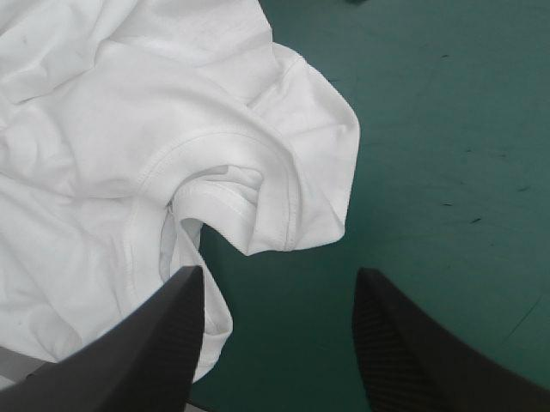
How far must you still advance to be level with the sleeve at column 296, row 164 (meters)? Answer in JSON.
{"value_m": 0.129}
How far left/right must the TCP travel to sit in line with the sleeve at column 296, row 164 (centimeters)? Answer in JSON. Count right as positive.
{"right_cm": 1.1}
